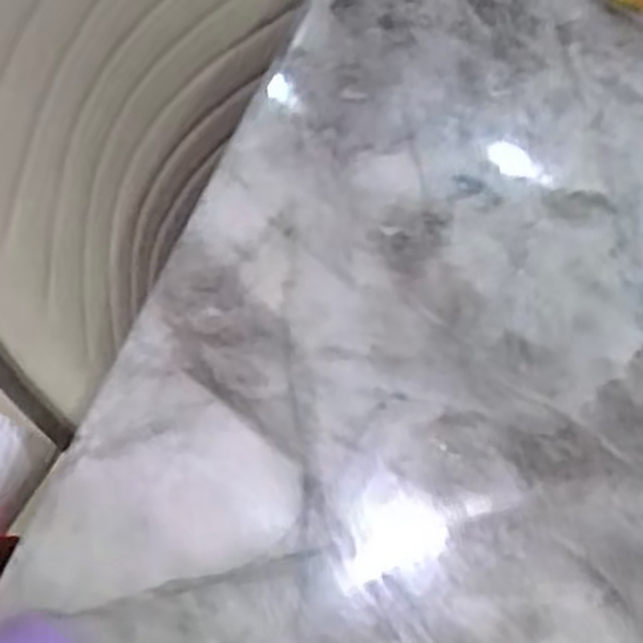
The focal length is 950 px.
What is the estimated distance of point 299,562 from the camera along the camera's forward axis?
22.07 inches

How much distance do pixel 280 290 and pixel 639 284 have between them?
0.250m

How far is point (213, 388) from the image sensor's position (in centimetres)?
61.5

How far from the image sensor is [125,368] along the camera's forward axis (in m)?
0.613

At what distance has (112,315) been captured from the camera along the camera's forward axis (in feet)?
2.423

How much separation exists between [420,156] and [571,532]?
295 millimetres

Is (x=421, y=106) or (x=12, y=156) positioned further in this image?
(x=421, y=106)

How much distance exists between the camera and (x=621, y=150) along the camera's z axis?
2.373 feet

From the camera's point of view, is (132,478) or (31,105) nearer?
(132,478)

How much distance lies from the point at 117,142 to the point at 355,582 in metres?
0.406

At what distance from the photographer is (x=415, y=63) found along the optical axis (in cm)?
75.5

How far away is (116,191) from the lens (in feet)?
2.509

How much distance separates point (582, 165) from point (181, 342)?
32.7 centimetres

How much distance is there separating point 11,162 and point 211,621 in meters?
0.335

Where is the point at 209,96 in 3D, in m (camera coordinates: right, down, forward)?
(-0.101, -0.201, 0.858)

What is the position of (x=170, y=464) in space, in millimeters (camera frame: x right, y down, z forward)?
(-93, 88, 586)

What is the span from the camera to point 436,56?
76.0 cm

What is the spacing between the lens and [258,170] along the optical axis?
0.715 m

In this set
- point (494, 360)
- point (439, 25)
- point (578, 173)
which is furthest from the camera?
point (439, 25)

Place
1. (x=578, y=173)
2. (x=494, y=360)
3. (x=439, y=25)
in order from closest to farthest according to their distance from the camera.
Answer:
(x=494, y=360) → (x=578, y=173) → (x=439, y=25)

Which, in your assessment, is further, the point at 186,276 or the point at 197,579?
the point at 186,276

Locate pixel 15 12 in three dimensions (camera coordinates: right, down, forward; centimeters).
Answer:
(-21.1, -21.2, 65.9)

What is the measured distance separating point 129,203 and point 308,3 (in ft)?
0.724
